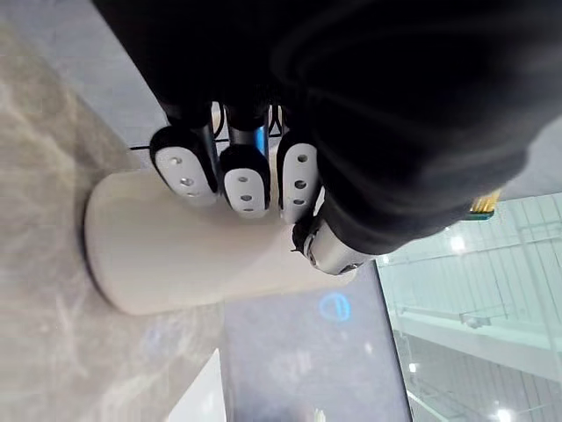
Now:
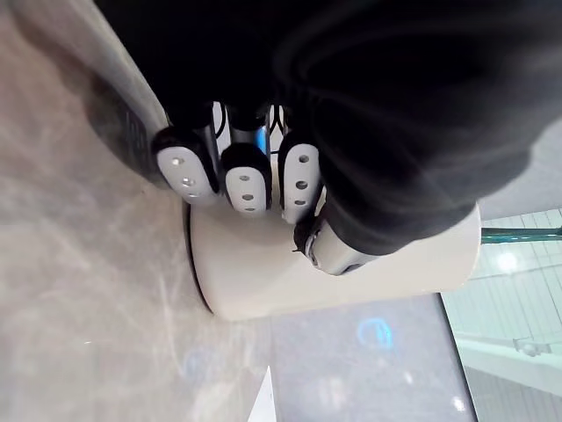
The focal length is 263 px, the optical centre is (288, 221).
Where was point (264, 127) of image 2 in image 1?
on the gripper
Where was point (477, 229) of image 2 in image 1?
hidden
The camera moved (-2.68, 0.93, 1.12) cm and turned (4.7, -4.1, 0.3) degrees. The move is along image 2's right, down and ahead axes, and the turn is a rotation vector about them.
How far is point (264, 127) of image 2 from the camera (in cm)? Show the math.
Match in image 1: it moves with the camera, so can't triangulate
Depth by eye ≈ 10.4 cm
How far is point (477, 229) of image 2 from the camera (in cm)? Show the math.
Match in image 1: hidden, so can't triangulate
Depth by eye ≈ 12.3 cm
